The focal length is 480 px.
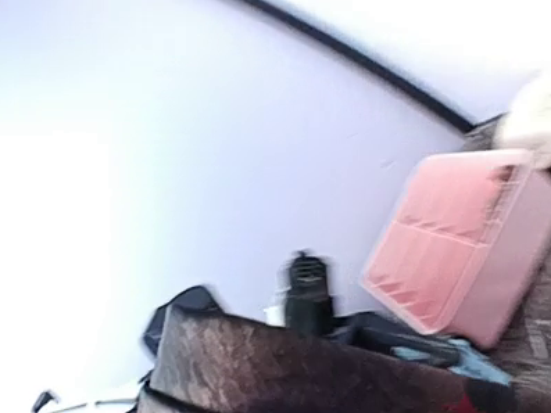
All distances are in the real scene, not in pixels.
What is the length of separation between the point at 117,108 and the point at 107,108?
0.056 feet

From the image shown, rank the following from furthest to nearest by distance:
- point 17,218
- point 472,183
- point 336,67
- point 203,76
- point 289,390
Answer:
1. point 336,67
2. point 203,76
3. point 17,218
4. point 472,183
5. point 289,390

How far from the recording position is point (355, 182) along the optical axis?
33.35 inches

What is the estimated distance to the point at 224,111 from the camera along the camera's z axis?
2.666 feet

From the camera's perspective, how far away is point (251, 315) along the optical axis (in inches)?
30.58

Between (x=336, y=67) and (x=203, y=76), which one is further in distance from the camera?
(x=336, y=67)

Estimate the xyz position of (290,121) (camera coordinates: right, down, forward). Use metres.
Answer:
(0.027, -0.152, 0.836)

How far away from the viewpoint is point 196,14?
2.703ft

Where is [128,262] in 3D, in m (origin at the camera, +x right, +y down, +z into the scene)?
(-0.240, 0.089, 0.747)

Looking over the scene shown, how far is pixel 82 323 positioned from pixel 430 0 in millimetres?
741

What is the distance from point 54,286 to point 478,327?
0.633m

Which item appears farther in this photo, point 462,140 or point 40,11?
point 462,140

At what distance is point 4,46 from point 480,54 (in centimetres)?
81.6

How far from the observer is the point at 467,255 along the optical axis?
21.60 inches

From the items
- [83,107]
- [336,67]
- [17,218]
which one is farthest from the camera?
[336,67]

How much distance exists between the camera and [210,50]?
820 millimetres

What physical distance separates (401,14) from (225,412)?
75.0cm

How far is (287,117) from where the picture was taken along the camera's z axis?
2.742 feet

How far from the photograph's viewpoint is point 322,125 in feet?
2.783

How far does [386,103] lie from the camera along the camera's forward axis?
883 millimetres

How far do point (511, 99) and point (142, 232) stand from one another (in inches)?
26.22

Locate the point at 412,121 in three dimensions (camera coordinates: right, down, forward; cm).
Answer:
(26.5, -16.8, 89.0)

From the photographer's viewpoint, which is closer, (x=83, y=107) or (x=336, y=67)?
(x=83, y=107)
